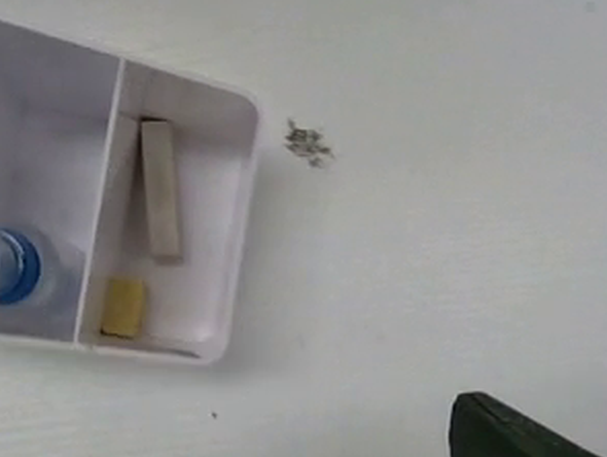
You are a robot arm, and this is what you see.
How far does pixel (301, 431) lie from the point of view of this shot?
Roughly 33.9 cm.

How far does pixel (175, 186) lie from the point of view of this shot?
Roughly 32.4 cm.

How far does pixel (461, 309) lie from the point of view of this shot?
Roughly 35.3 cm.

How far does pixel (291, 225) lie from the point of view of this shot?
Roughly 34.7 cm.

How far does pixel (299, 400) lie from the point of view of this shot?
Roughly 34.0 cm.

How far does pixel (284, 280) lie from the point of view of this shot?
Roughly 34.4 cm.

